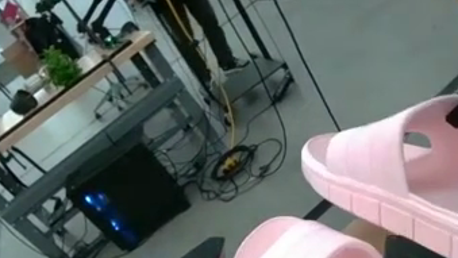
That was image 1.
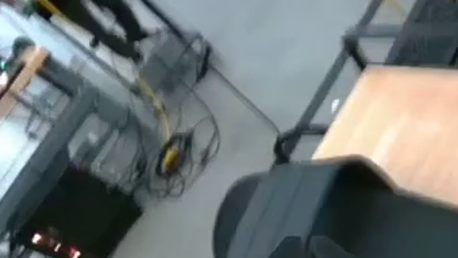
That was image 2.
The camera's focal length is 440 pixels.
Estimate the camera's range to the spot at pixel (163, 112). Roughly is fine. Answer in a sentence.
The distance from the camera to the spot at pixel (163, 112) is 2.8 metres.
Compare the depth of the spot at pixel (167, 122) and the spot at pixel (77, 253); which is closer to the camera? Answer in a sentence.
Between the spot at pixel (167, 122) and the spot at pixel (77, 253), the one closer to the camera is the spot at pixel (77, 253).
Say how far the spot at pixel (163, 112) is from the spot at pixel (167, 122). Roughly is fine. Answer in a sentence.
distance from the spot at pixel (163, 112) to the spot at pixel (167, 122) is roughly 0.1 metres
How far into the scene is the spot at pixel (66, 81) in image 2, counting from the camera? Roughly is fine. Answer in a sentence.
The camera is separated from the spot at pixel (66, 81) in image 2 by 2.5 metres.
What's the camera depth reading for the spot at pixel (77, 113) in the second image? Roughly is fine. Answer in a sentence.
The spot at pixel (77, 113) in the second image lies at roughly 2.5 metres from the camera.
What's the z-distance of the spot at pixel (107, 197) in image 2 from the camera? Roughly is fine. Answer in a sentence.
Measured from the camera, the spot at pixel (107, 197) in image 2 is 2.3 metres away.
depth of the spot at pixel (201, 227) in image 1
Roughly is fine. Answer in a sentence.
The camera is separated from the spot at pixel (201, 227) in image 1 by 2.2 metres.
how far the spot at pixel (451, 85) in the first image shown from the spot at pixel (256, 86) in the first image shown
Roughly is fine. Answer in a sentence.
A string stretched from the spot at pixel (451, 85) in the first image shown to the spot at pixel (256, 86) in the first image shown would measure 1.3 metres.
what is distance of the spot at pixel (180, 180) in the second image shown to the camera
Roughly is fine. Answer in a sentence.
The estimated depth of the spot at pixel (180, 180) in the second image shown from the camera is 2.3 metres.
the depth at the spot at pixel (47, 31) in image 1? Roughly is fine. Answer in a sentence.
The distance from the camera to the spot at pixel (47, 31) in image 1 is 2.9 metres.
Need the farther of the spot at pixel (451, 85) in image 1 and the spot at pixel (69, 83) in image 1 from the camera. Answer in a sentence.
Of the pair the spot at pixel (451, 85) in image 1 and the spot at pixel (69, 83) in image 1, the one farther out is the spot at pixel (69, 83) in image 1.
